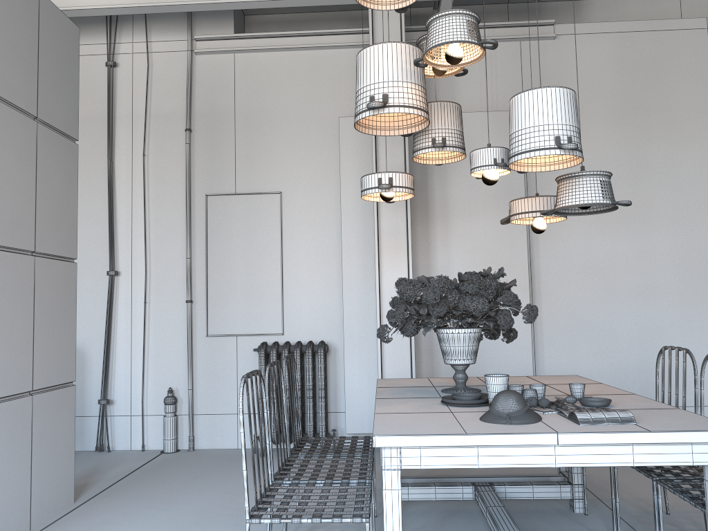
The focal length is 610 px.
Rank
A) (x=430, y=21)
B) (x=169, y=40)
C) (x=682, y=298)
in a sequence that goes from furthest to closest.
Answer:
(x=169, y=40) > (x=682, y=298) > (x=430, y=21)

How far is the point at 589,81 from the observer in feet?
18.7

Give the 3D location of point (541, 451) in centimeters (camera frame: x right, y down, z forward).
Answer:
(64, 63, 209)

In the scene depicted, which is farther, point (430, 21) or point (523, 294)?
point (523, 294)

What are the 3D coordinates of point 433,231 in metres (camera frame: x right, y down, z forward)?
(0.72, -0.30, 5.49)

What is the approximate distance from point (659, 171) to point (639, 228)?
1.83ft

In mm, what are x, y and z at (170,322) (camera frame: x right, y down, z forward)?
(-1709, 531, 5710)

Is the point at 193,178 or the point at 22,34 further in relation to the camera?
the point at 193,178

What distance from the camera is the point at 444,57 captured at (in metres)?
3.04

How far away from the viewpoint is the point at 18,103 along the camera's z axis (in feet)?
11.6

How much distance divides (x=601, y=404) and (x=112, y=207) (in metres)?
4.76

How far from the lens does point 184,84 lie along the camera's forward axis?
5.88m

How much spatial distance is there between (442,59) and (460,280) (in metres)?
1.10

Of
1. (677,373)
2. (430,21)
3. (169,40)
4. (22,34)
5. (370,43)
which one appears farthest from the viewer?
(169,40)

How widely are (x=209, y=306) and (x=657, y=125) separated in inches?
175

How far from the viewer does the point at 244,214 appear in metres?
5.75

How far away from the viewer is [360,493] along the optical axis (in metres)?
2.52

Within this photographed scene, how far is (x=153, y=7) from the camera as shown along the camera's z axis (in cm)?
526

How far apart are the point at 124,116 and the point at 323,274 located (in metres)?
2.45

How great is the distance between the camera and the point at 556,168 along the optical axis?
2.76 m

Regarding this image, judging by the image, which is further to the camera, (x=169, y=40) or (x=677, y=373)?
(x=169, y=40)

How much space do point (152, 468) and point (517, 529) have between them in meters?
3.16

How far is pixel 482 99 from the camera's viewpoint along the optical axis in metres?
5.74
